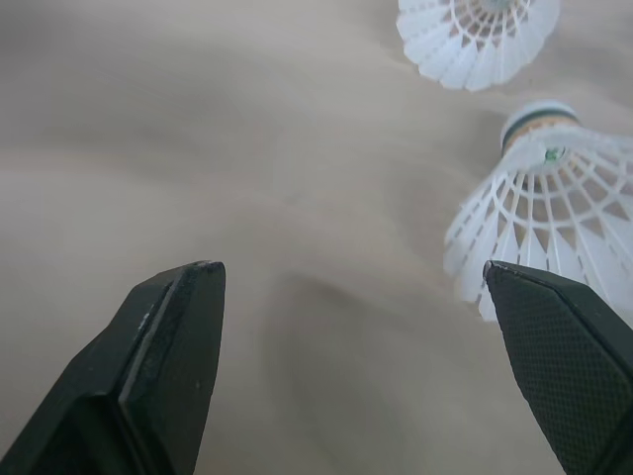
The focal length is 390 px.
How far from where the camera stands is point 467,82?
6.76 inches

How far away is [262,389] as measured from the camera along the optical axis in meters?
0.096

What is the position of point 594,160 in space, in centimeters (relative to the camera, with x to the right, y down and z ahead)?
(9.7, -2.8, 13.4)

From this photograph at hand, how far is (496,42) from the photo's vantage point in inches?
7.21

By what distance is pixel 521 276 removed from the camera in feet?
0.274

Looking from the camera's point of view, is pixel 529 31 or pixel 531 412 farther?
pixel 529 31

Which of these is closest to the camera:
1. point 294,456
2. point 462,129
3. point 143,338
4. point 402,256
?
point 143,338

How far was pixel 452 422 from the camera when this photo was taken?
0.286 feet

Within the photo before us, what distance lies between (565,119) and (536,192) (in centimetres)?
2.6

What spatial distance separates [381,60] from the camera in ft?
0.605

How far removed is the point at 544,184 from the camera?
0.140 m

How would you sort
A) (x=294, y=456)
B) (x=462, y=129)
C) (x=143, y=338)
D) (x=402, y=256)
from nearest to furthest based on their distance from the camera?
(x=143, y=338)
(x=294, y=456)
(x=402, y=256)
(x=462, y=129)

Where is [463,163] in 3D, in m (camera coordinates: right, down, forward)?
(0.054, -0.029, 0.145)

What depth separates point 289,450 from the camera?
8.7cm

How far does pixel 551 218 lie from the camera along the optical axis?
0.438 feet

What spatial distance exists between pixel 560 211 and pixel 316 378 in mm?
103

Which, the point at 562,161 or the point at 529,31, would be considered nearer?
the point at 562,161

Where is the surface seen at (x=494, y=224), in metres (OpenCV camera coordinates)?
(0.059, -0.006, 0.131)

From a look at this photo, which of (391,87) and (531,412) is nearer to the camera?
(531,412)

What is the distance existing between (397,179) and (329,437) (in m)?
0.089

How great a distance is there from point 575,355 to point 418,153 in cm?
9.8

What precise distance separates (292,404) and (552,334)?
0.059 meters

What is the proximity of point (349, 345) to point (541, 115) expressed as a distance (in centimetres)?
10.6
